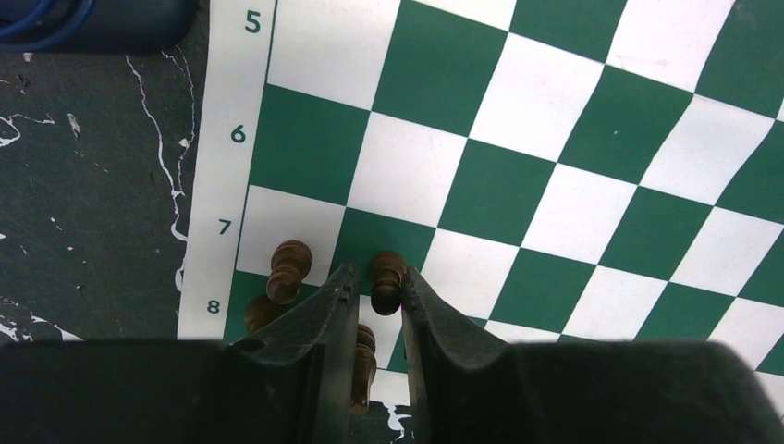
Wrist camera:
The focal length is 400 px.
The lateral offset of the pawn located at x=386, y=277 from the gripper fingertips is 0.3cm right.
